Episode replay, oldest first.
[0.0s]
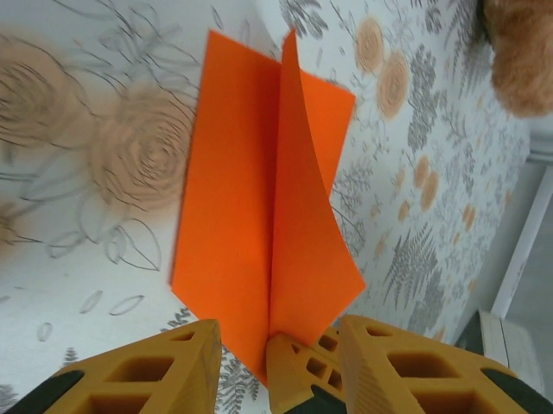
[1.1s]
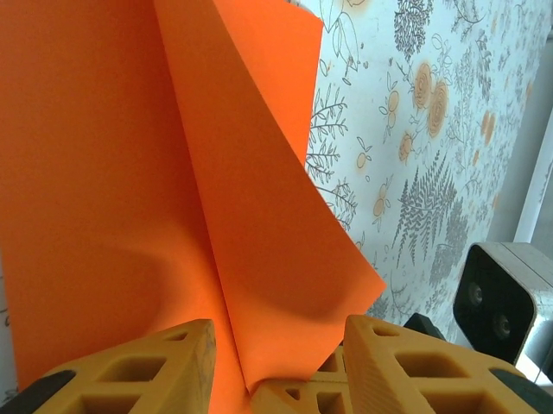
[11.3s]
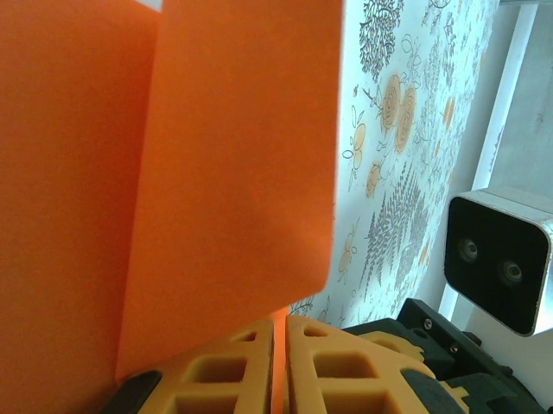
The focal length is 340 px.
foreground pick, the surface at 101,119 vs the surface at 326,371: The surface at 101,119
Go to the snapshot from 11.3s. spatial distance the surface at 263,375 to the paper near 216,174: 3.8 centimetres
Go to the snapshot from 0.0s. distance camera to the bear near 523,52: 25.7 centimetres
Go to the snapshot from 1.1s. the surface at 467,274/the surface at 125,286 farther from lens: The surface at 467,274
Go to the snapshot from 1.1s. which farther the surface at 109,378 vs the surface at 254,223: The surface at 254,223
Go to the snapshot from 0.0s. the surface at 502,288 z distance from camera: 73.8 centimetres
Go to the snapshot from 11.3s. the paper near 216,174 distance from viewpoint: 6.0 centimetres
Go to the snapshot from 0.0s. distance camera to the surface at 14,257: 9.7 centimetres
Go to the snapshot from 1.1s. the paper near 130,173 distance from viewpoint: 8.2 centimetres
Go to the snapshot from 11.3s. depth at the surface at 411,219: 31.8 centimetres
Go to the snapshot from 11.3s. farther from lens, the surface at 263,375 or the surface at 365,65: The surface at 365,65
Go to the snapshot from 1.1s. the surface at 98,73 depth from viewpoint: 7.2 centimetres
